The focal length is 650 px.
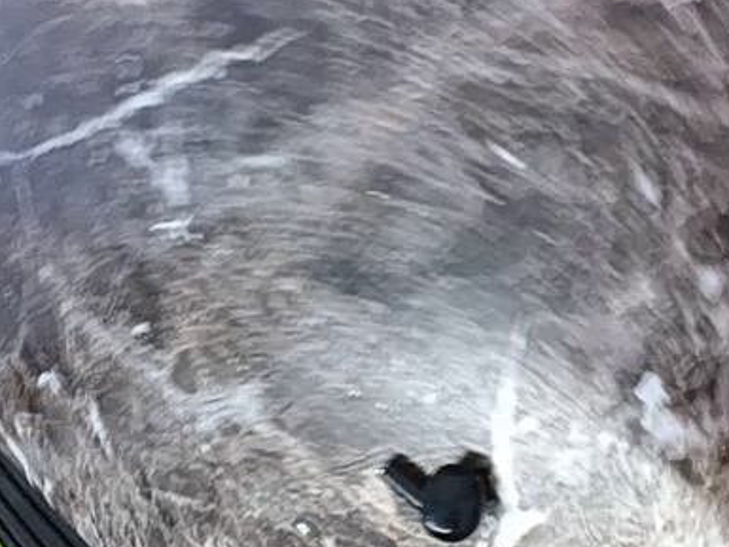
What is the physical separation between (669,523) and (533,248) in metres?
0.065

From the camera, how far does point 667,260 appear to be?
0.116 meters

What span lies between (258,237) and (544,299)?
8.7cm

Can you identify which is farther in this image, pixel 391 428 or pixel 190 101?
pixel 190 101

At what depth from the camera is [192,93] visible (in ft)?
0.641

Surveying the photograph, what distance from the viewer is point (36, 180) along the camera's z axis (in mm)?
275

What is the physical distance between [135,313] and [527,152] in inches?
6.30

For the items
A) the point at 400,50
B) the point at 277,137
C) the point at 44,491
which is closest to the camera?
the point at 400,50

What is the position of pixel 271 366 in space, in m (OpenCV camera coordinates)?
(-0.027, 0.027, 0.187)

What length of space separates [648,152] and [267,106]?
0.104 metres

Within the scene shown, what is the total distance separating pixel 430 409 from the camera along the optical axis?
6.05 inches

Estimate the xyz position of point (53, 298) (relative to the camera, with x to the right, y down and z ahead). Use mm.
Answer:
(-143, 12, 275)

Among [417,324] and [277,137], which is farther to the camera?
[277,137]

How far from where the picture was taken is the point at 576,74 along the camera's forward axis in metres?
0.122

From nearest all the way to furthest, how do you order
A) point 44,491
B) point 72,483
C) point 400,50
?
point 400,50 → point 72,483 → point 44,491

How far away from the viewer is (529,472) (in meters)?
0.139

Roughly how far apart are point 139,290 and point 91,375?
0.062 metres

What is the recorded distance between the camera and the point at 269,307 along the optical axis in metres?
0.185

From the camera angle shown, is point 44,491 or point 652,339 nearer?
point 652,339

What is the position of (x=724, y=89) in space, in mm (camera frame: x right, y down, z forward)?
(67, -33, 104)

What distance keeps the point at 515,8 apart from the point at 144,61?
0.138m

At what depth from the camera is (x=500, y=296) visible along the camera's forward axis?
13.9 cm

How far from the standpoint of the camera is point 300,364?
0.589 ft
